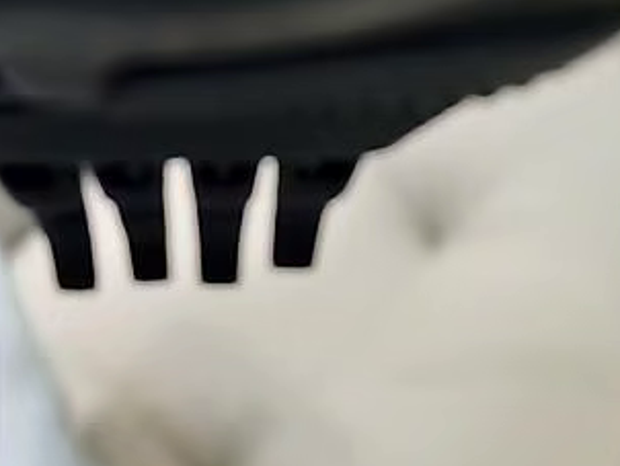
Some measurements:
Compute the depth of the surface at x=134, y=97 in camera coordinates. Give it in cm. 6.2 centimetres
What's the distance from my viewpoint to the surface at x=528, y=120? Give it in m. 0.427 metres
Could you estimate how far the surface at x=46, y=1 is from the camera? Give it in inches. 1.9 inches
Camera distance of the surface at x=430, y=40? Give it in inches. 2.4 inches
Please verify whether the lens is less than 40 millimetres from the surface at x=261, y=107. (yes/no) No
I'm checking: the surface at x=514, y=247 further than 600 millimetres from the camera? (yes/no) No
